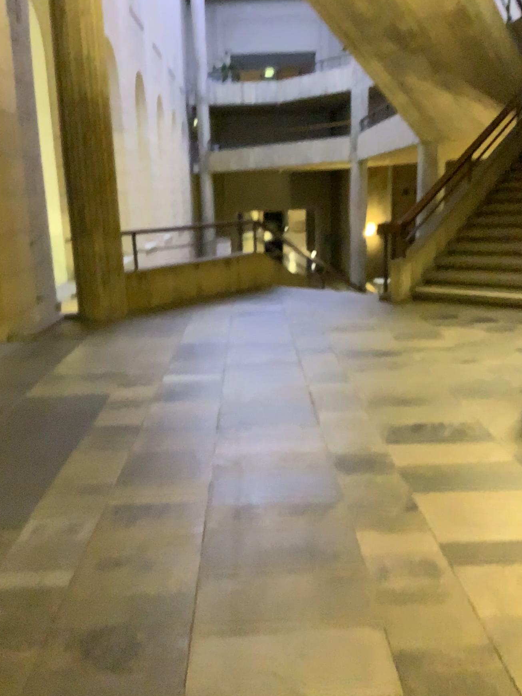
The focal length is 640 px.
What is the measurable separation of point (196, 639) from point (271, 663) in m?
0.26

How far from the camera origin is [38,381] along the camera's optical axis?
4765mm

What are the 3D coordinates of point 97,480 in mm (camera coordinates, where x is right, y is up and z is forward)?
(-793, -645, 3134)

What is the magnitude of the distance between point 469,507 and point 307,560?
0.81 m

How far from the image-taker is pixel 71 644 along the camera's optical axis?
1991mm

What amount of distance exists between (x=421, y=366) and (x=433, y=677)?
10.8 feet

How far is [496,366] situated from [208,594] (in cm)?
336

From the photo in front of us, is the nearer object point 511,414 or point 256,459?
point 256,459

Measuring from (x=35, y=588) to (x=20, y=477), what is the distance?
3.34 feet

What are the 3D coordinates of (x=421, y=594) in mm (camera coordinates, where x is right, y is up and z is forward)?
(544, -834, 2179)

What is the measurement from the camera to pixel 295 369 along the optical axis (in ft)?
16.1

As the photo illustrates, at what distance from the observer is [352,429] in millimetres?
3695

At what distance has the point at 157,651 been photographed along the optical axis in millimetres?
1955

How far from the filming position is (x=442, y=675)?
71.8 inches

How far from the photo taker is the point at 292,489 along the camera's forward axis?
9.76ft

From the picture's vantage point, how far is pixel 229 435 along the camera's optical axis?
3654 millimetres

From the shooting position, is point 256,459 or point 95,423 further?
point 95,423

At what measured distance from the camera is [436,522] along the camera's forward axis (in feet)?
8.66

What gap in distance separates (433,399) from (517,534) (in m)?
1.70

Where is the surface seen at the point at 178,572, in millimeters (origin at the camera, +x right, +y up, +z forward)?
(-298, -819, 2348)
